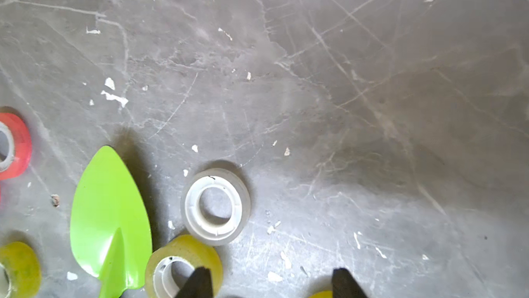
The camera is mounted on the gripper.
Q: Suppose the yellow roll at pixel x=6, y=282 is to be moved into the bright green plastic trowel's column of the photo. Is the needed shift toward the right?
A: yes
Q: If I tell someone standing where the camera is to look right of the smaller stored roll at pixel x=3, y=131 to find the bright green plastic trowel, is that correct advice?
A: yes
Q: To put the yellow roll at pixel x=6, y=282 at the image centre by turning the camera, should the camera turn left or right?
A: left
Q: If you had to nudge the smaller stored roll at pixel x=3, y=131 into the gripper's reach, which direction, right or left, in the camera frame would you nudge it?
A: right
